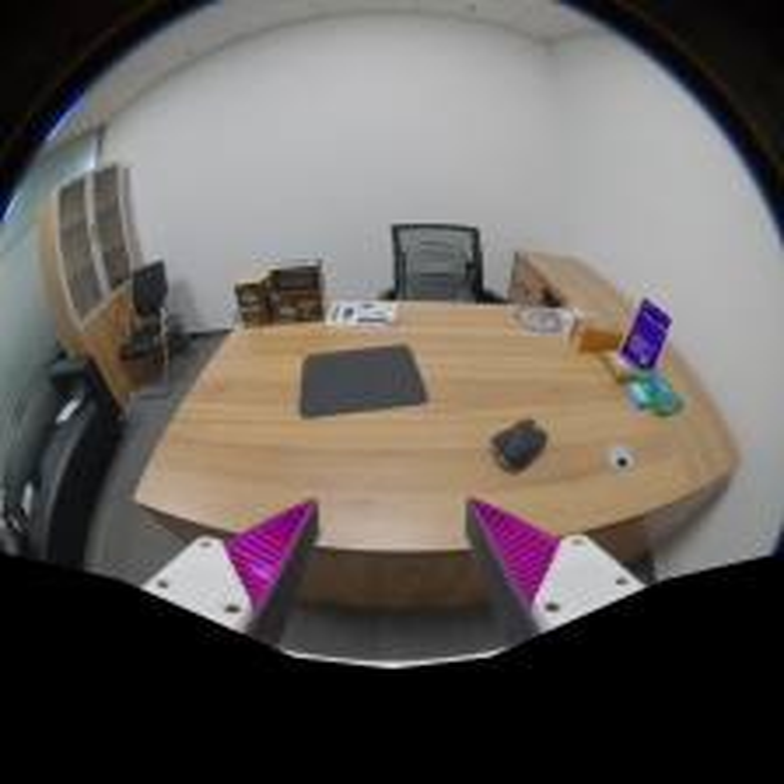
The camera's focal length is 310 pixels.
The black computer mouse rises 5 cm from the table.
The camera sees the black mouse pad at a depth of 67 cm.
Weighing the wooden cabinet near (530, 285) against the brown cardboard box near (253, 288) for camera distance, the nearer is the brown cardboard box.
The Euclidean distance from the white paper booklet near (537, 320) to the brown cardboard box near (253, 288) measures 85 cm.
